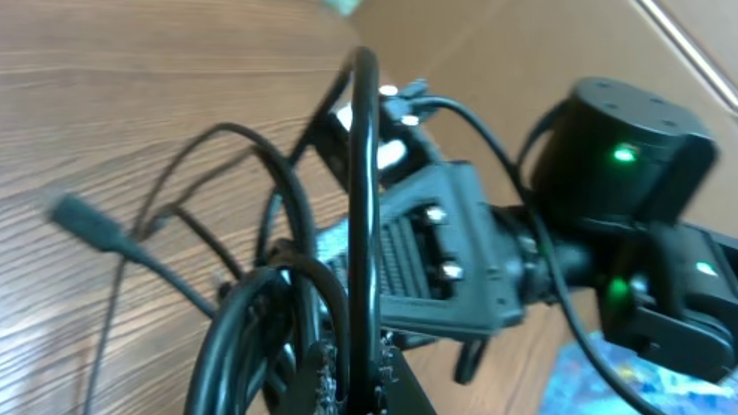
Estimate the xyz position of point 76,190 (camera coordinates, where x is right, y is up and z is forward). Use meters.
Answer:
(-0.252, 0.015, 0.414)

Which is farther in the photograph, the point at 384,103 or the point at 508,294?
the point at 384,103

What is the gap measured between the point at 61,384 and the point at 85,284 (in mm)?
78

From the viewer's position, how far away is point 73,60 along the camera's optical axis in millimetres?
484

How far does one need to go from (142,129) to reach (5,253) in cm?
18.9

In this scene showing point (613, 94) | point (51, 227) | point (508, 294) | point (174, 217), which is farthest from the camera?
point (174, 217)

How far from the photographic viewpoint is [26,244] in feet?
1.194

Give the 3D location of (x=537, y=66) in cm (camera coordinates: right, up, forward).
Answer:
(30.0, 25.3, 86.3)

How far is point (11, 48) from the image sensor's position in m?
0.442

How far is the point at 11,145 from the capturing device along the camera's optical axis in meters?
0.396

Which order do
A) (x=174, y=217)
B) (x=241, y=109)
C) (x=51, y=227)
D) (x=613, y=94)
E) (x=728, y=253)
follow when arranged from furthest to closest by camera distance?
(x=241, y=109), (x=174, y=217), (x=51, y=227), (x=728, y=253), (x=613, y=94)

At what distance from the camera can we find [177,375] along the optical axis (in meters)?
0.391

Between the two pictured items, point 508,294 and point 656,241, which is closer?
point 508,294

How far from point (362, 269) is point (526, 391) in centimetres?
72.0

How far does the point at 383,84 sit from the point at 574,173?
0.802 metres

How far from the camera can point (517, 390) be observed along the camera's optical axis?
70.7 cm

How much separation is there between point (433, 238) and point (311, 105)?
1.968ft

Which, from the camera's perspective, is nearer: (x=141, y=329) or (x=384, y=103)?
(x=384, y=103)

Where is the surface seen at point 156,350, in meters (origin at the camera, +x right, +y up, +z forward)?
(-0.171, -0.114, 0.390)

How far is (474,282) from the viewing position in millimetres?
172

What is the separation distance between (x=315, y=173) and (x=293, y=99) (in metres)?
0.138

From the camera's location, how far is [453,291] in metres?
0.171

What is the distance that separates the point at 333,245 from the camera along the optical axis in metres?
0.169
